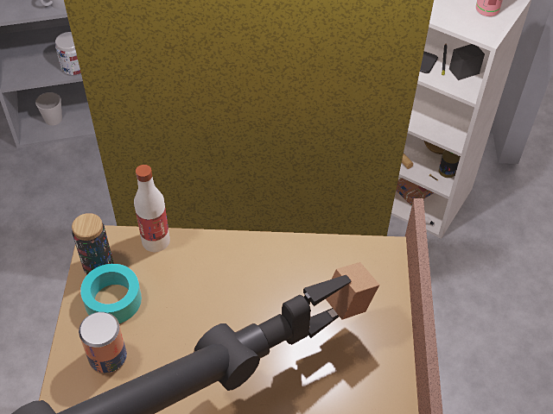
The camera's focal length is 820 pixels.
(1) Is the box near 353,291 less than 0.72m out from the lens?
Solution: nope
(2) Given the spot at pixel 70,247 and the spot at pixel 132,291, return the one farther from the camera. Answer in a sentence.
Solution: I think the spot at pixel 70,247.
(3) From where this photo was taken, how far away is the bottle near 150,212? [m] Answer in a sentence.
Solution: I'd estimate 1.63m.
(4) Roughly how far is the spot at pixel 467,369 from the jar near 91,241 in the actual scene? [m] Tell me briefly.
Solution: Estimated: 1.23m.
